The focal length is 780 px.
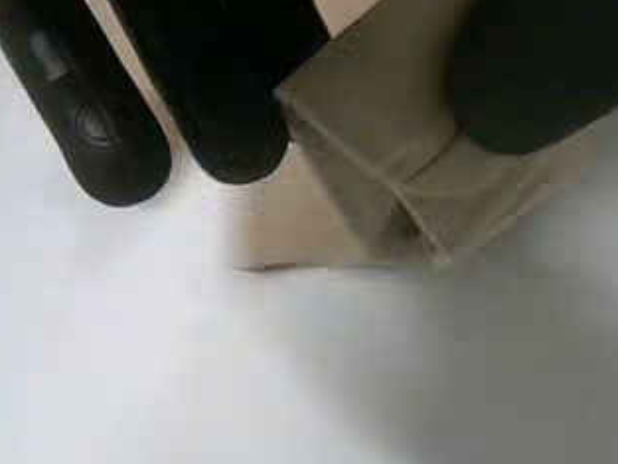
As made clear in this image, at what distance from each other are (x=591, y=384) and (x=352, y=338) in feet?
0.278

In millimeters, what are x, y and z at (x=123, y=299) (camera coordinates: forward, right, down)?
(364, -86, 31)

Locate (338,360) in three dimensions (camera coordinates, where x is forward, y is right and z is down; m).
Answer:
(0.267, 0.010, 0.044)

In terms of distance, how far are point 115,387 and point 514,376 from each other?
18.2 centimetres

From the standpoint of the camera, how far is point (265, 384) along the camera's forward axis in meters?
0.284

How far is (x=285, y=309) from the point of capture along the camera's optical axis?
11.60 inches

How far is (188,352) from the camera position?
0.316 meters

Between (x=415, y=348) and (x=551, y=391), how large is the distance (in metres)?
0.048

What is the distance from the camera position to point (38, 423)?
0.359 m

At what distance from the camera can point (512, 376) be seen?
0.736ft

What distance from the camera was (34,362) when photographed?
386mm

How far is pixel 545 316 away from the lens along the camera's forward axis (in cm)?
22.6

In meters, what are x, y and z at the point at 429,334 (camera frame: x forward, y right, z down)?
(0.248, 0.038, 0.033)

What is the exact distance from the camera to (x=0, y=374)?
1.309ft

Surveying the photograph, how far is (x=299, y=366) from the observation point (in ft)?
0.909
